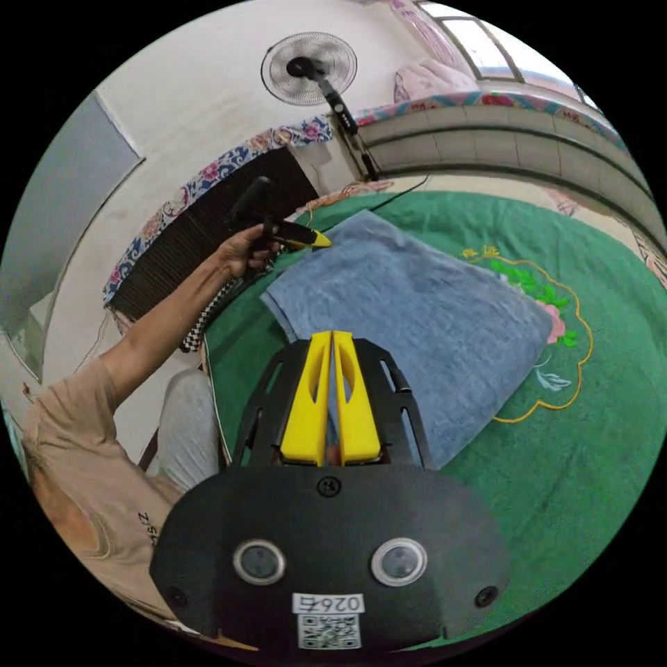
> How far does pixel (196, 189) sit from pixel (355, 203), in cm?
Around 100 cm
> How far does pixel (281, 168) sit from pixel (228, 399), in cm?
Around 147 cm
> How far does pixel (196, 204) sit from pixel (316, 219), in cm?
Around 81 cm
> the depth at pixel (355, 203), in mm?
Around 752 mm
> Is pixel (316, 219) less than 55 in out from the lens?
Yes
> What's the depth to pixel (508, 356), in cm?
Around 20 cm
